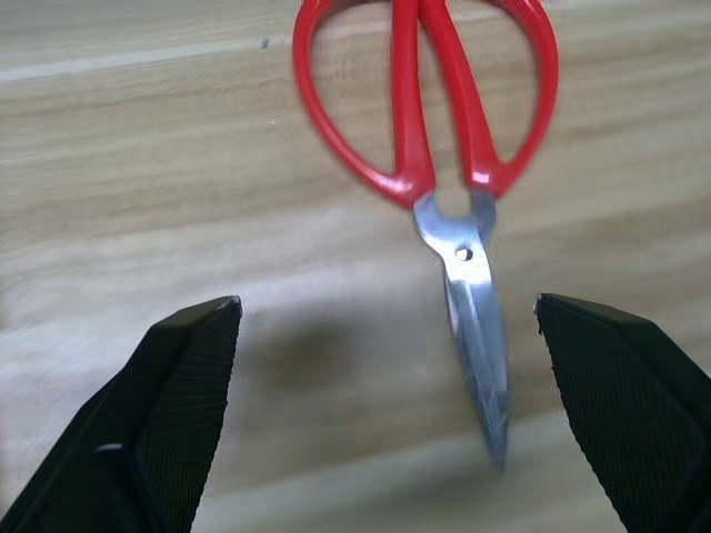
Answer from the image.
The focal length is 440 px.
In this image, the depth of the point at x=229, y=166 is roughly one hundred forty-four millimetres.
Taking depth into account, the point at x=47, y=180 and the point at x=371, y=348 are one hundred eighteen millimetres apart.
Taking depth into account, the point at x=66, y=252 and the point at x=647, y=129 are two hundred one millimetres apart.
